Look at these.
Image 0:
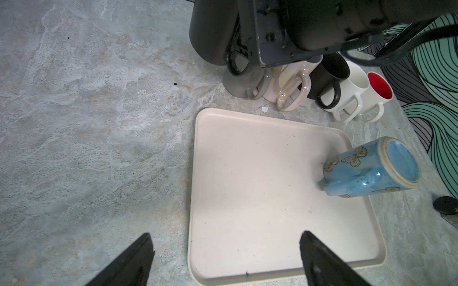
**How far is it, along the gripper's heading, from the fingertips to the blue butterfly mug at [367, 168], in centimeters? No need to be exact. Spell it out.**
sixteen centimetres

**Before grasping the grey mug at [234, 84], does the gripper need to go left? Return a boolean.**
false

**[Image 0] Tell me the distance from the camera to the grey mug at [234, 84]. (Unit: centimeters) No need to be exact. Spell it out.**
thirty-four centimetres

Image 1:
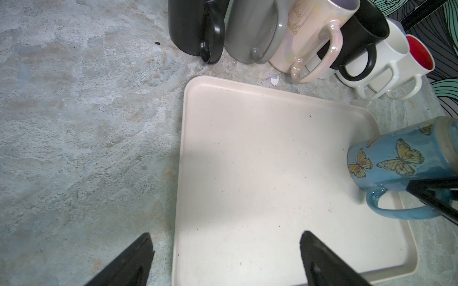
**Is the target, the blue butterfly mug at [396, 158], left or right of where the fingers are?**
right

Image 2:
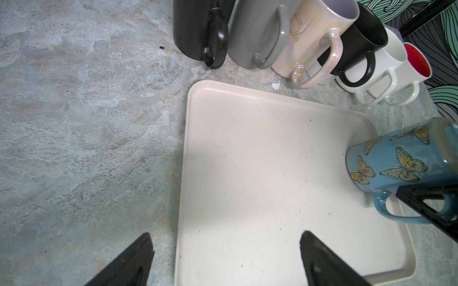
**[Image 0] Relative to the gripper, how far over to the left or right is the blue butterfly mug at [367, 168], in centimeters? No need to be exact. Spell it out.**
right twenty-four centimetres

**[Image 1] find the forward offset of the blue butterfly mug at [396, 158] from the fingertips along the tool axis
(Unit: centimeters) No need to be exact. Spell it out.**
twelve centimetres

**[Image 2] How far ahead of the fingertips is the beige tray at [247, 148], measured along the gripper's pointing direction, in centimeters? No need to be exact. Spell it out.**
fifteen centimetres

